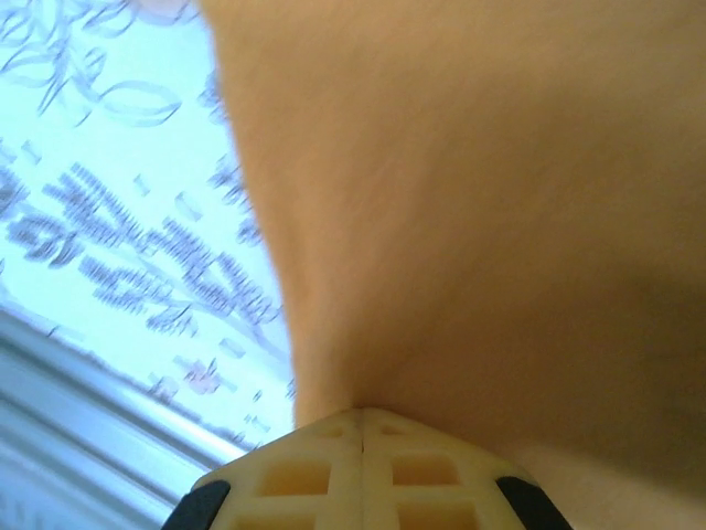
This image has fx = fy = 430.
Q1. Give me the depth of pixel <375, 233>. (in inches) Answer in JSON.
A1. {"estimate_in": 3.3}

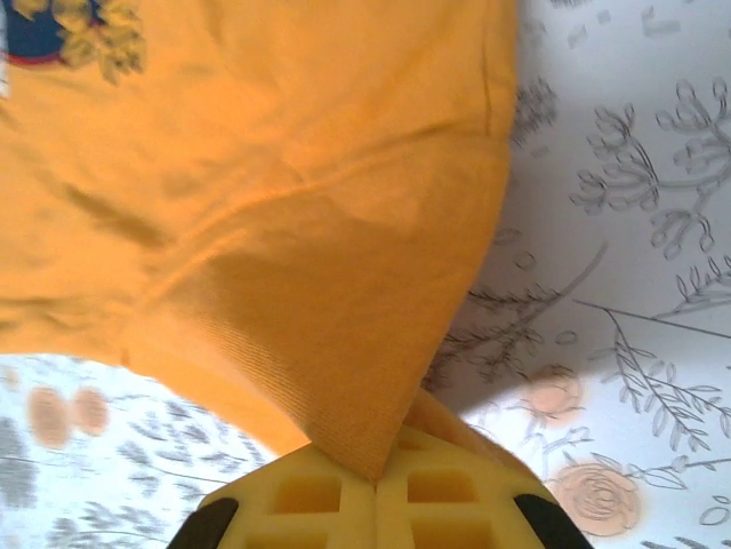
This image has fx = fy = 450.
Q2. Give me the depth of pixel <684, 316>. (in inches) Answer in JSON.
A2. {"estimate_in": 5.5}

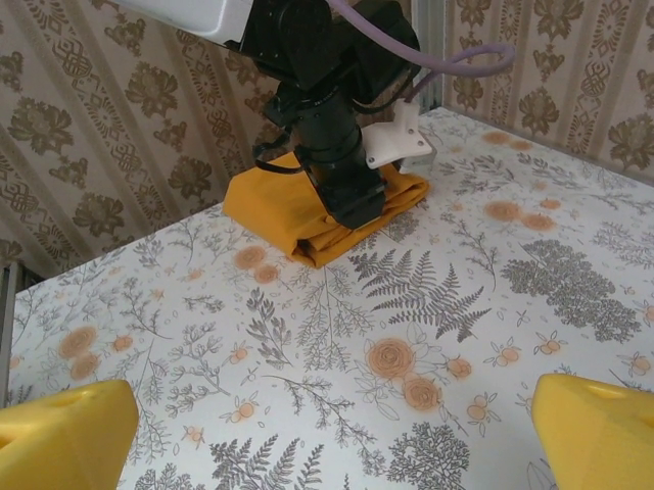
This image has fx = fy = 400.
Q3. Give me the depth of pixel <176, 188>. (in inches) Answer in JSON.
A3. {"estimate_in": 24.3}

